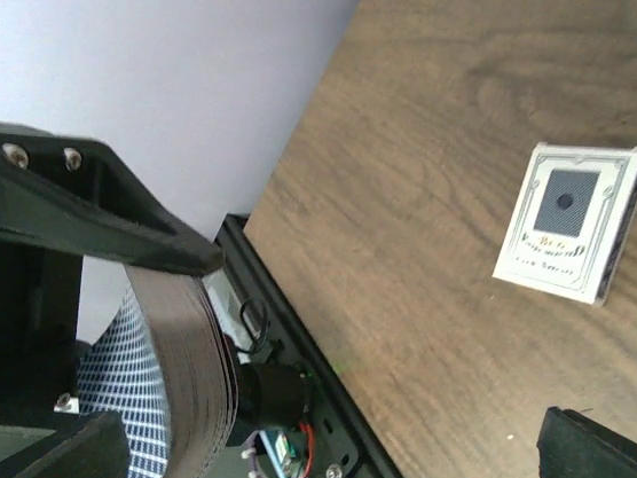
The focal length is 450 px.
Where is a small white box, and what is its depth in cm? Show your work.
Position in the image: (581, 192)
Edges: (549, 291), (595, 148)
Apparent size = √((595 - 549)² + (291 - 148)²) = 150 px
Physical size ≈ 8.9 cm
Depth = focal length × physical size / apparent size = 450 × 8.9 / 150 = 26.7 cm
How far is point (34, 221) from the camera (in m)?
0.12
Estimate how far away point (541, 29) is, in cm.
32.2
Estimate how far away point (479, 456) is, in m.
0.31
